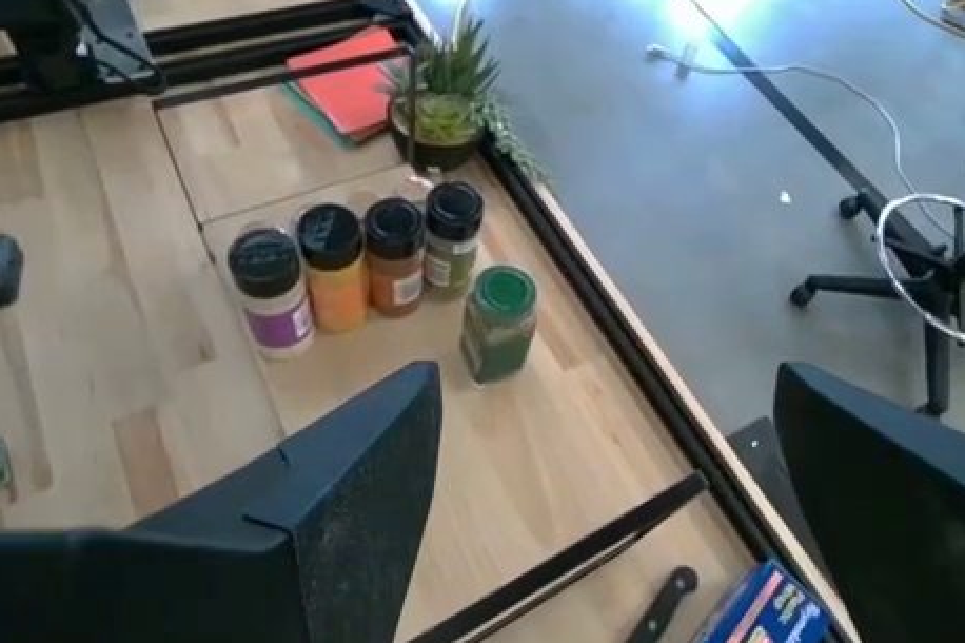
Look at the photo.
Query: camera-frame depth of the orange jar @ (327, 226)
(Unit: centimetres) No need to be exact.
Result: Roughly 48 centimetres.
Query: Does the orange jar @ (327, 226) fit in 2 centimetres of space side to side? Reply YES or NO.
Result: NO.
